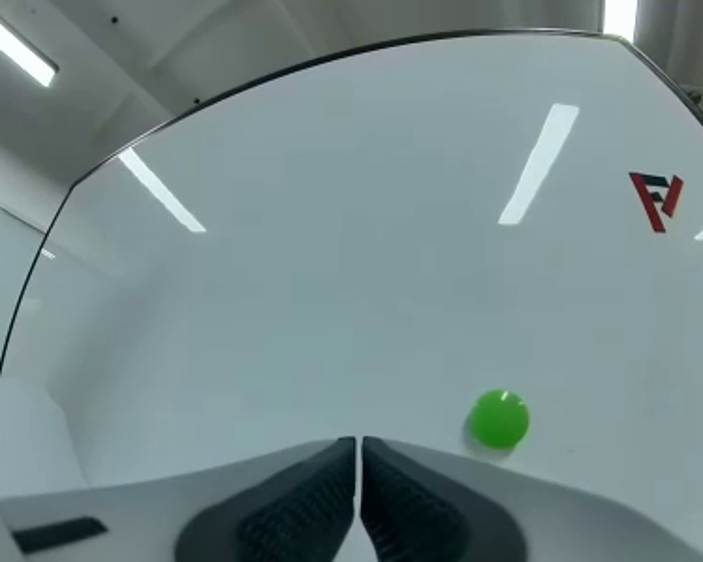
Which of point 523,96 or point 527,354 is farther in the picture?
point 523,96

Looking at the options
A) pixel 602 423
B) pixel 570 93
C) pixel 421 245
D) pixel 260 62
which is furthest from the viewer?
pixel 260 62

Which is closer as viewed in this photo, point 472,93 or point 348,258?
point 348,258

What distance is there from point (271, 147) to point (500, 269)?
0.878 feet

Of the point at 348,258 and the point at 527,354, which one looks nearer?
the point at 527,354

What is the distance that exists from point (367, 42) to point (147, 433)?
2.884 m

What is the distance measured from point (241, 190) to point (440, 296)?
0.737ft

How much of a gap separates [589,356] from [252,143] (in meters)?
0.377

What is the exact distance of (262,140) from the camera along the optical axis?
1.032 feet

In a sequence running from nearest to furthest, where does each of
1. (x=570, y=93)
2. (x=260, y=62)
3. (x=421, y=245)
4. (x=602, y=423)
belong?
(x=602, y=423) < (x=421, y=245) < (x=570, y=93) < (x=260, y=62)

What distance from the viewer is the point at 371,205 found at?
21.9cm

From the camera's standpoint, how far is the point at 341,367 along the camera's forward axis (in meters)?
0.167

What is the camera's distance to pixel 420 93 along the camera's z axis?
0.275m

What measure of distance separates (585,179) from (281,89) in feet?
1.307

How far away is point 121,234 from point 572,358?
0.497 metres

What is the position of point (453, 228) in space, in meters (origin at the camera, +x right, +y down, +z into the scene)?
(0.071, -0.037, 0.190)

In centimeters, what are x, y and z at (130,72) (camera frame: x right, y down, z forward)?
(-204.8, -197.3, 194.0)

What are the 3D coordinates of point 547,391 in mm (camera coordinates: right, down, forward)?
(106, 59, 128)

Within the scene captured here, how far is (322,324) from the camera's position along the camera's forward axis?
7.28 inches

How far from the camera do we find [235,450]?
162 millimetres

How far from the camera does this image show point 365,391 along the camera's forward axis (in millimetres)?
157

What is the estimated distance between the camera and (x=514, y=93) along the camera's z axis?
24.1cm

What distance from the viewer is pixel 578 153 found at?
0.621 ft
